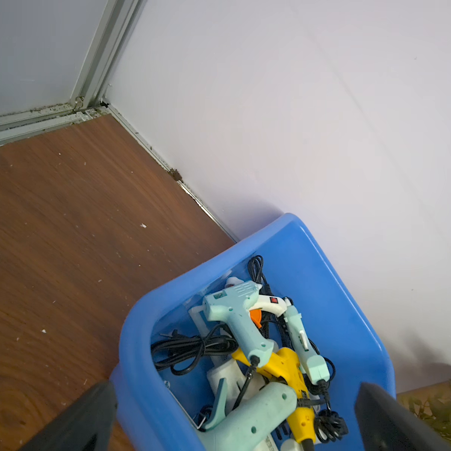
| the mint glue gun located at (229, 304) lateral offset from jaws | Left by 2mm |
| lateral correction for the blue storage box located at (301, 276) | Right by 133mm |
| fingertips → the yellow glue gun located at (284, 363) | 264mm |
| the blue storage box distance along gripper axis | 334mm |
| forward reach from the jaw tips to the mint glue gun located at (229, 304) | 203mm |
